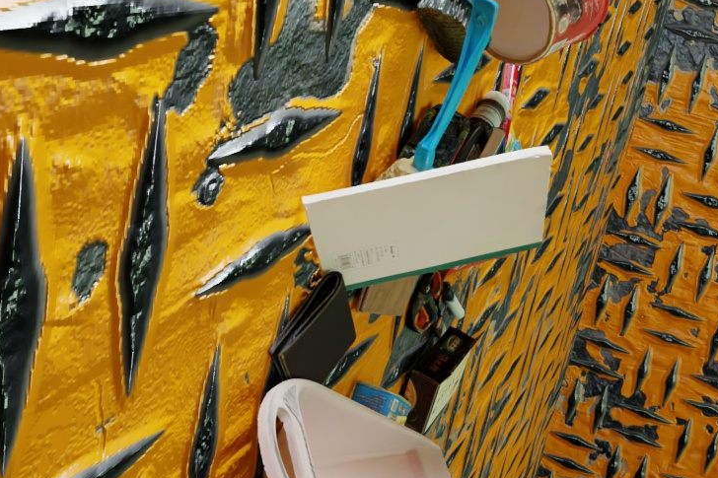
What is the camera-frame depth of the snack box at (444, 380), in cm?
122.4
